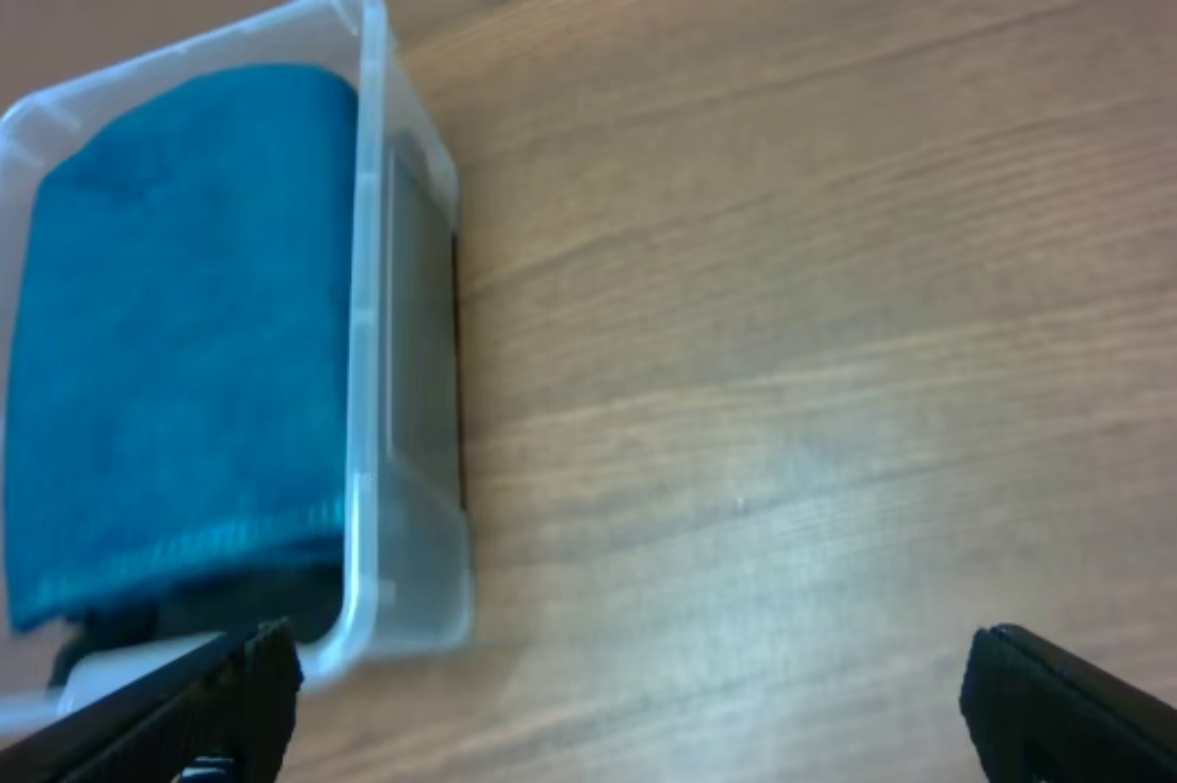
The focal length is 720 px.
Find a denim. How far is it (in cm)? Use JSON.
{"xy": [174, 425], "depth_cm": 35.6}
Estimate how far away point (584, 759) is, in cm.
36.6
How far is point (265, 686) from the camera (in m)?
0.088
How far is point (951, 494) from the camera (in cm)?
36.8
